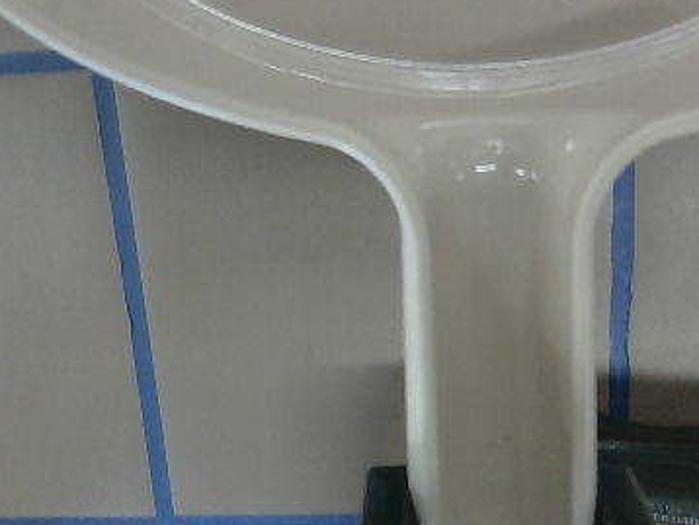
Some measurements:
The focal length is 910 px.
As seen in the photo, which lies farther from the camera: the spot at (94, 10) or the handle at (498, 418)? spot at (94, 10)
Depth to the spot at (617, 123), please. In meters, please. 0.145
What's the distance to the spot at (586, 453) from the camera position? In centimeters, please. 13.8
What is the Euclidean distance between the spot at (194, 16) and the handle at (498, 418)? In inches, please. 4.3
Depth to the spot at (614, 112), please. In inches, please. 5.8
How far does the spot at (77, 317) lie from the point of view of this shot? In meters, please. 0.472
